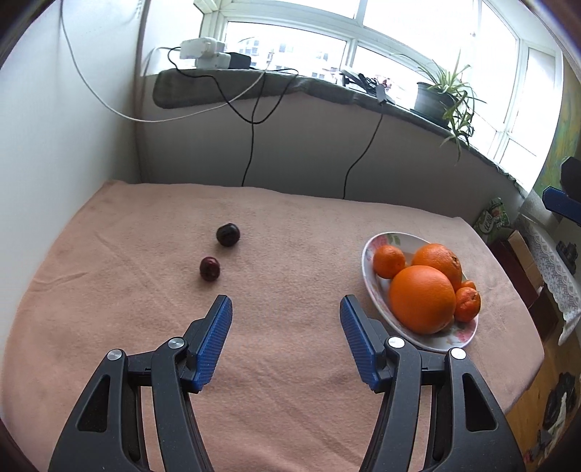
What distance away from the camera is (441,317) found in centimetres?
15.9

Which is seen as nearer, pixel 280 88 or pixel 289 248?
pixel 289 248

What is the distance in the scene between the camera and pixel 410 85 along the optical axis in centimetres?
96.1

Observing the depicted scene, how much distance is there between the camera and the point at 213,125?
39.7cm

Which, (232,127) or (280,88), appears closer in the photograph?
(280,88)

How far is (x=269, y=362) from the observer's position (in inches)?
6.43

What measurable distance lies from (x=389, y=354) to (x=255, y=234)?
23.0cm

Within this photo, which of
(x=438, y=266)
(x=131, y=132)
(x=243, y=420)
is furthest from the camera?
(x=131, y=132)

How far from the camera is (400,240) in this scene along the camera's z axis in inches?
11.21

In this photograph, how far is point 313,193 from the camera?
52.4cm

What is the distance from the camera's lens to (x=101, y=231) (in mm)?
225

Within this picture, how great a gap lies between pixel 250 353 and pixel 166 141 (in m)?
0.458

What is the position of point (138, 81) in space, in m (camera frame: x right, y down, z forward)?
(-0.312, -0.340, 0.301)

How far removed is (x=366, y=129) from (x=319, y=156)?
129 mm

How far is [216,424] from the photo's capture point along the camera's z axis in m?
0.115

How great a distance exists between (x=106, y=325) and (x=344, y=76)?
94.6 cm

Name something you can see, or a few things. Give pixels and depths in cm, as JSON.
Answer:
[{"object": "pink cloth", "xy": [145, 327], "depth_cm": 16.1}, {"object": "flowered plate", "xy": [367, 261], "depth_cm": 23.5}]

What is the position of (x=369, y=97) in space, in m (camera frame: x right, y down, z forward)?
(0.183, -0.316, 0.392)
